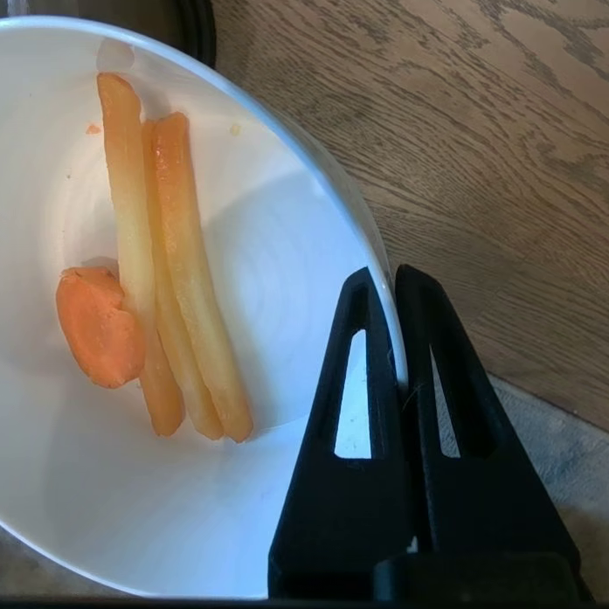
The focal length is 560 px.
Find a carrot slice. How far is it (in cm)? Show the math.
Pixel: (183, 238)
Opposite edges: (161, 119), (230, 437)
Span in the image = √((230 − 161)² + (437 − 119)²) = 325 px
Physical span ≈ 8.1 cm
Depth = focal length × physical span / span in the image = 560 × 8.1 / 325 = 14.0 cm
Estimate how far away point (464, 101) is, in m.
0.496
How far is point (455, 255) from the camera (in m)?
0.573
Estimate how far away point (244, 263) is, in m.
0.141
